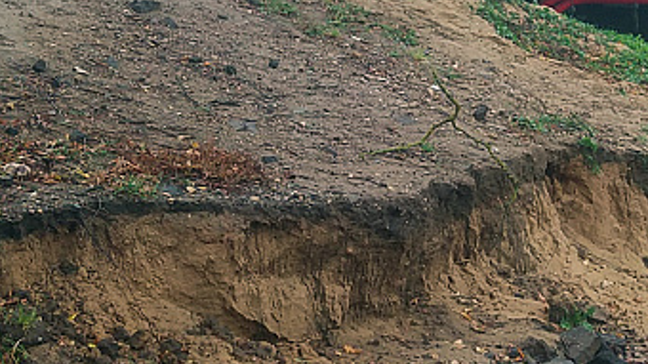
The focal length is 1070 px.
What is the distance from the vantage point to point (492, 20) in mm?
11629

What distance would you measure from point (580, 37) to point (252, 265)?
694 cm

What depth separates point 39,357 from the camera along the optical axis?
18.4 feet

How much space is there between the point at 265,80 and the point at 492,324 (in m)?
2.76

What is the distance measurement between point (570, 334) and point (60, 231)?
338cm

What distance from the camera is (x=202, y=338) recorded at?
252 inches

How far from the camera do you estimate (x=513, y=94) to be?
9.56 meters

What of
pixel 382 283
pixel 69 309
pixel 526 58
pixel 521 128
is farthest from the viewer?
pixel 526 58

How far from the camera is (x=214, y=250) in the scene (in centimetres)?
654

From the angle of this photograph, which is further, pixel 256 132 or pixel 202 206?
pixel 256 132

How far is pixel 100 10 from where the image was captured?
9.11 meters

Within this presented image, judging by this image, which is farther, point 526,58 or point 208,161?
point 526,58

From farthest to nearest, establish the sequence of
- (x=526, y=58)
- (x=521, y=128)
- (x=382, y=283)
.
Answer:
(x=526, y=58)
(x=521, y=128)
(x=382, y=283)

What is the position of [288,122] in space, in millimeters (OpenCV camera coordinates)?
(-259, -442, 8001)

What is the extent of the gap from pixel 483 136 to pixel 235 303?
114 inches

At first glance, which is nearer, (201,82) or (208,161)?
(208,161)

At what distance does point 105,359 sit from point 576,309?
3.55 m

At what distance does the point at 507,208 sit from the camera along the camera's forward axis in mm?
8070

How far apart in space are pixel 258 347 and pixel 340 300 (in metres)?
0.72

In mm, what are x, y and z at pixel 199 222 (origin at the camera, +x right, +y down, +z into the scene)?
(-750, 241, 6523)

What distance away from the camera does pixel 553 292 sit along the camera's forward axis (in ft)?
26.0

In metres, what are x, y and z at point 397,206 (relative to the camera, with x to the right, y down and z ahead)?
(0.49, 0.16, 7.11)

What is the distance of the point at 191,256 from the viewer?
6501 millimetres
